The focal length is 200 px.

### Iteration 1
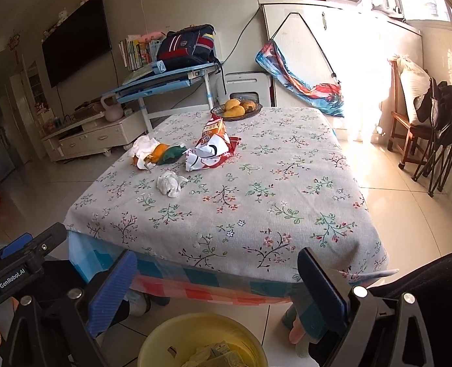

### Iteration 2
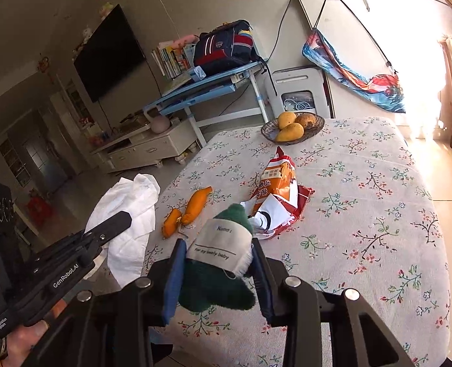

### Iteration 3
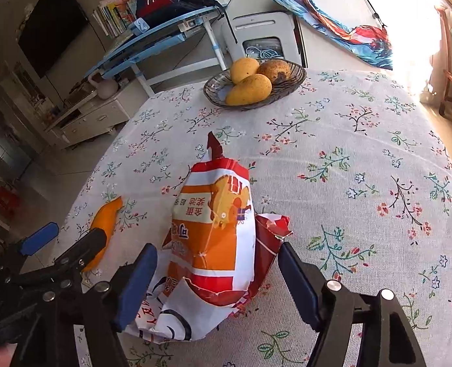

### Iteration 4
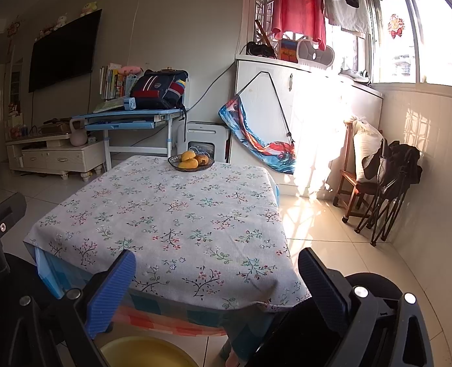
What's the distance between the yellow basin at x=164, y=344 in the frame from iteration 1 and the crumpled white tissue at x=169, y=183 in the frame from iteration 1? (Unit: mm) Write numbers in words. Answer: three hundred eleven millimetres
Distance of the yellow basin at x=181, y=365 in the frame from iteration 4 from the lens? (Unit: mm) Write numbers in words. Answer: two hundred eighty-three millimetres
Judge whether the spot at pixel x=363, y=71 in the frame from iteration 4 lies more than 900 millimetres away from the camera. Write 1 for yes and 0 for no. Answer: 1
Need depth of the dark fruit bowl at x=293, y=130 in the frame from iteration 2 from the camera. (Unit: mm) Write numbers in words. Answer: three hundred eighty-two millimetres
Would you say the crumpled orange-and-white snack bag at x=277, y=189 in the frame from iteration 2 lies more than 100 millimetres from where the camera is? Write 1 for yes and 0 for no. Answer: 1
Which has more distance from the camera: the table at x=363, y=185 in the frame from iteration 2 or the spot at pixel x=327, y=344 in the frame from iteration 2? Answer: the table at x=363, y=185 in the frame from iteration 2
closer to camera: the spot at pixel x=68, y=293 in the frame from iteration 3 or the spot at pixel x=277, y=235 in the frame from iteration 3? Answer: the spot at pixel x=68, y=293 in the frame from iteration 3
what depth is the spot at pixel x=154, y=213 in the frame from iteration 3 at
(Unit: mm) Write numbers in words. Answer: one hundred eighty-three millimetres
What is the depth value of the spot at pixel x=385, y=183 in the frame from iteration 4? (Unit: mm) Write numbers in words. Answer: eight hundred fifty-five millimetres
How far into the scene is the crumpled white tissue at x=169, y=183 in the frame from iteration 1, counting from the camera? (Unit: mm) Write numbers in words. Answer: two hundred eighty-seven millimetres
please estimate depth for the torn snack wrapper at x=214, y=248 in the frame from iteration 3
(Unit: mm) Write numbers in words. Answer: ninety-six millimetres
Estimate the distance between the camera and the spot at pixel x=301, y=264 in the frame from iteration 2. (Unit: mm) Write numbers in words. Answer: one hundred eighty-seven millimetres
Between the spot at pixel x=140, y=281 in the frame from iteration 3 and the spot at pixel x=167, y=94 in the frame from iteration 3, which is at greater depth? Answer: the spot at pixel x=167, y=94 in the frame from iteration 3
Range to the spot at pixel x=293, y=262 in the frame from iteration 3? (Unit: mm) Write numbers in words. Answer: eighty-eight millimetres
